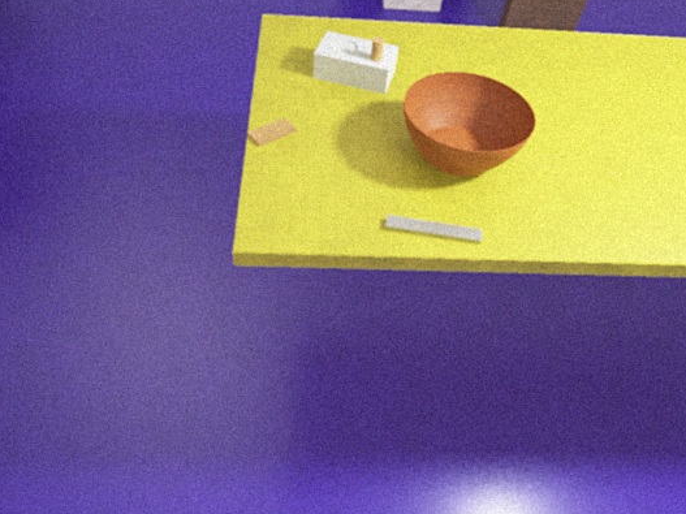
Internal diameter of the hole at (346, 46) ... 4 centimetres
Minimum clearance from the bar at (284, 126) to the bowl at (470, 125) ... 17 centimetres
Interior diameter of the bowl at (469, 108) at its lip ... 19 centimetres
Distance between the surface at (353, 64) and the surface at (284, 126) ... 17 centimetres
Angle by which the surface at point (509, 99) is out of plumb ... 14°
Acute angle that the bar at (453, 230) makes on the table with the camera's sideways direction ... 8°
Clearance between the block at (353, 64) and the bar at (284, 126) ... 13 centimetres
